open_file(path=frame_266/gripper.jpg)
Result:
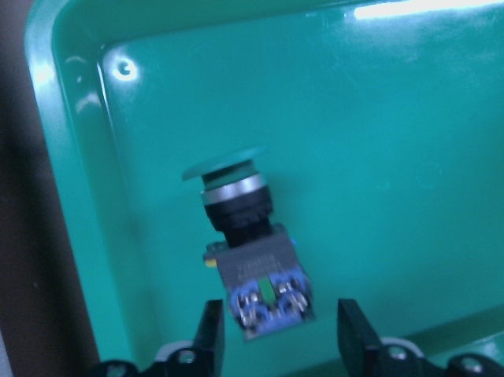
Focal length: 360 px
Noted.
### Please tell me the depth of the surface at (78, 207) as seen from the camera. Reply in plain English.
It's roughly 6.6 inches from the lens.

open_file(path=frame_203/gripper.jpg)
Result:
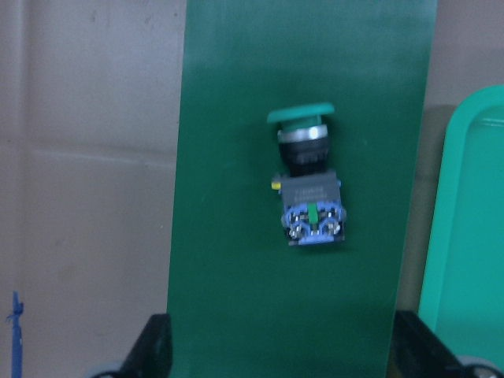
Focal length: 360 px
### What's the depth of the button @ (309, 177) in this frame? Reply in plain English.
I'd say 8.5 inches.

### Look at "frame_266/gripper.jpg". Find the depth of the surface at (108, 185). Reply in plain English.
Close to 7.1 inches.

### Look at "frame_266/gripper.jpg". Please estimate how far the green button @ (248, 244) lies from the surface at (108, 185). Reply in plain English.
roughly 3.0 inches

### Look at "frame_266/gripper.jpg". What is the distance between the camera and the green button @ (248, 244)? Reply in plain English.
I'd estimate 6.5 inches.

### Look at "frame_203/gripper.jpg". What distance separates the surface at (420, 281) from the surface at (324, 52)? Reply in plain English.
Straight line: 8.0 inches.

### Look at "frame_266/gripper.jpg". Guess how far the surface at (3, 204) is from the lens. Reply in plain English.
Looks like 7.1 inches.

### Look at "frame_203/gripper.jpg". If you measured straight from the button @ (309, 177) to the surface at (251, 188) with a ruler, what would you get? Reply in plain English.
~1.5 inches

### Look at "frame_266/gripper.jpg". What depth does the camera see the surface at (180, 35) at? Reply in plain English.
Depth: 7.7 inches.

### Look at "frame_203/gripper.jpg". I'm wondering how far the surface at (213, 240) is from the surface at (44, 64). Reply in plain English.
roughly 8.5 inches

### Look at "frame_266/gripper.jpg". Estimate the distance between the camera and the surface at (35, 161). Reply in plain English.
Looks like 7.4 inches.

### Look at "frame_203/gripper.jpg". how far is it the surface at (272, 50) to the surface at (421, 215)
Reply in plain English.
Straight line: 7.1 inches.

